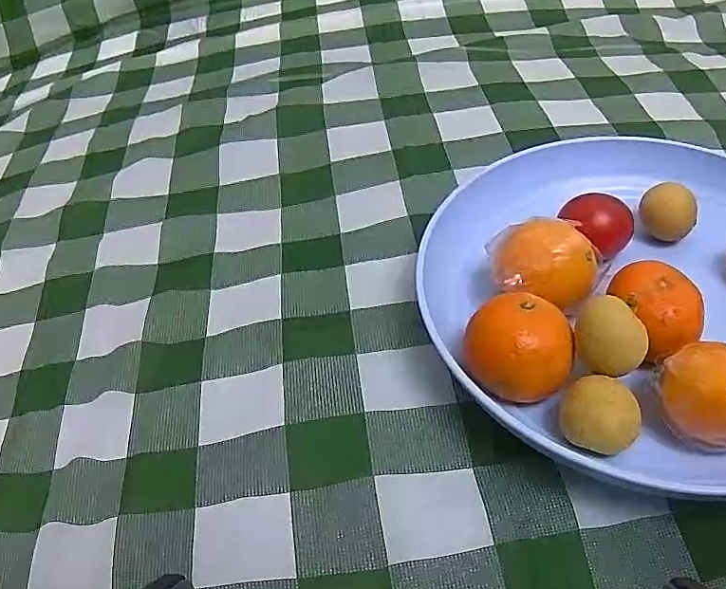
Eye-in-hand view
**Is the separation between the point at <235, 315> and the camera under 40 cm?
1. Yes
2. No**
1.

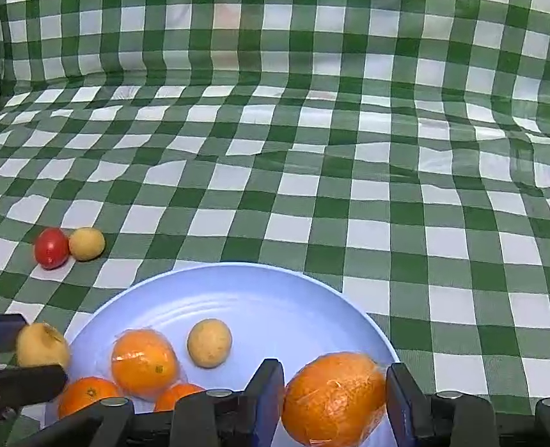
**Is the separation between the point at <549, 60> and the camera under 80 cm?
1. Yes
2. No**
1.

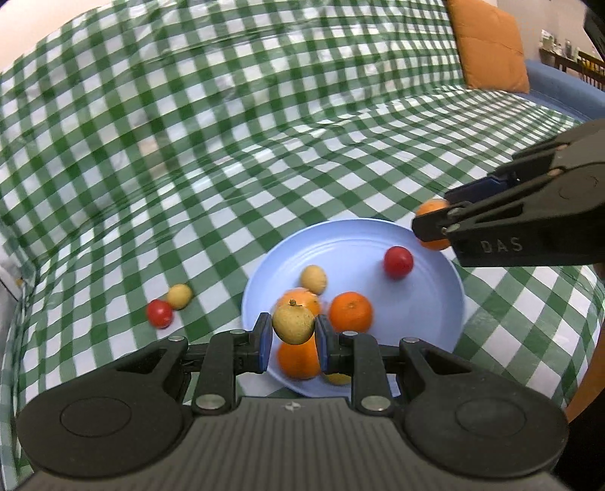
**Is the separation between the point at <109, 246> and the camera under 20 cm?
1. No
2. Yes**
1.

